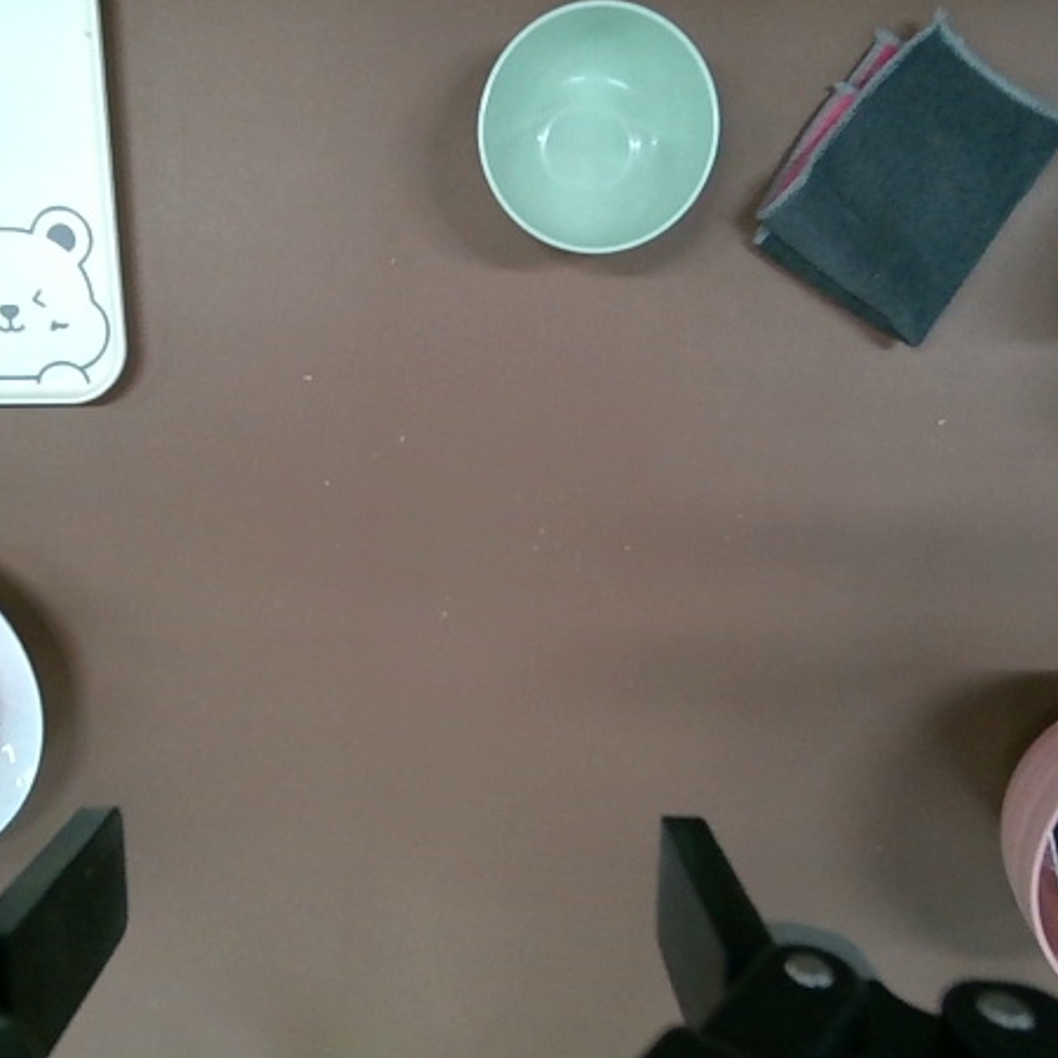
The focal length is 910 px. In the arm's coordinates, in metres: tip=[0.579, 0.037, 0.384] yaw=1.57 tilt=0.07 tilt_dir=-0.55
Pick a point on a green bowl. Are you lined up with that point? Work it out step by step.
Green bowl: pixel (601, 102)
Going straight down, the gripper lands at: (457, 492)
Gap right in the image ≈ 0.081 m
Gap up in the image ≈ 0.215 m
Image right, in the arm's axes = (cos(yaw), sin(yaw)) = (cos(1.57), sin(1.57)) = (0.001, 1.000)
Image up, in the arm's axes = (-sin(yaw), cos(yaw)) = (-1.000, 0.001)
Move = gap right × image right + gap up × image up = 0.081 × (0.001, 1.000) + 0.215 × (-1.000, 0.001) = (-0.215, 0.081) m
New position = tip + move = (0.579, 0.037) + (-0.215, 0.081) = (0.364, 0.118) m
Length of the move = √((-0.215)² + 0.081²) = 0.230 m
Lined up (within 0.02 m)? 0.230 ≥ 0.02, so no
